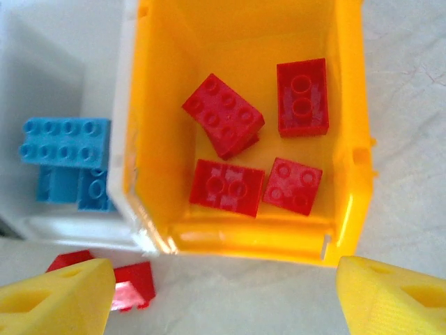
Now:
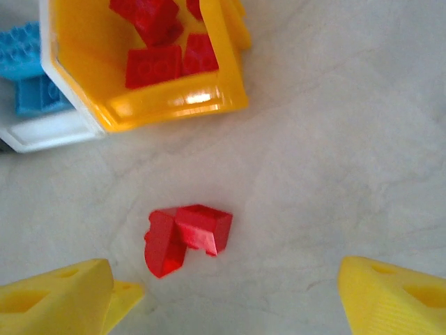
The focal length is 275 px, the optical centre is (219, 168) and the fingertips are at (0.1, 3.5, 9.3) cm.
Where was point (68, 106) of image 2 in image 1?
[115, 214]
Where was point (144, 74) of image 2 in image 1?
[214, 191]
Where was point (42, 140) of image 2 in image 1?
[68, 239]
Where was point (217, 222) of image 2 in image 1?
out of view
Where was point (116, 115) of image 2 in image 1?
[179, 240]
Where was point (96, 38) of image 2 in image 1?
[167, 148]
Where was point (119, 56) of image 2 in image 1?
[182, 160]
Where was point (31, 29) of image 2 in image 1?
[93, 130]
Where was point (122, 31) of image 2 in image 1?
[187, 128]
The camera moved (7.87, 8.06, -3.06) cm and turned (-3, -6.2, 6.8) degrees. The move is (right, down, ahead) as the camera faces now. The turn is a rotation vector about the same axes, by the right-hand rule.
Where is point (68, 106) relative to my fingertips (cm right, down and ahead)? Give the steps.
Same point in image 1: (115, 214)
Lens distortion: small
With the camera's turn undone = (115, 214) rotated by (3, 6.2, -6.8) degrees = (153, 208)
Parallax in y = 208 - 106 = 102 px
Pixels from centre = 208 - 168 = 40 px
Depth = (focal length * move down - pixels from centre * move ahead) / parallax = (275 * 8.06 - 40 * (-3.06)) / 102 = (2216.5 - (-122.4)) / 102 = 2338.9 / 102 = 22.9 cm
Right of the camera = (x - centre x) * depth / focal length = (68 - 219) * 22.9 / 275 = -12.6 cm
Down from the camera = (y - centre y) * depth / focal length = (106 - 168) * 22.9 / 275 = -5.2 cm
From the fingertips = (right, down, depth) - fingertips = (-12.6, -5.2, 22.9) - (0.1, 3.5, 9.3) = (-12.7, -8.7, 13.6) cm
If I closed now, would that point be between the fingertips? no
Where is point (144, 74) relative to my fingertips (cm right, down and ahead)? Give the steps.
Same point in image 1: (214, 191)
Lens distortion: small
With the camera's turn undone = (214, 191) rotated by (3, 6.2, -6.8) degrees = (246, 175)
Parallax in x = 246 - 144 = 102 px
Pixels from centre = 246 - 219 = 27 px
Depth = (focal length * move right - pixels from centre * move ahead) / parallax = (275 * 7.87 - 27 * (-3.06)) / 102 = (2164.25 - (-82.62)) / 102 = 2246.87 / 102 = 22.0 cm
Right of the camera = (x - centre x) * depth / focal length = (144 - 219) * 22.0 / 275 = -6.0 cm
Down from the camera = (y - centre y) * depth / focal length = (74 - 168) * 22.0 / 275 = -7.5 cm
From the fingertips = (right, down, depth) - fingertips = (-6.0, -7.5, 22.0) - (0.1, 3.5, 9.3) = (-6.1, -11.0, 12.7) cm
If I closed now, would that point be between the fingertips? no
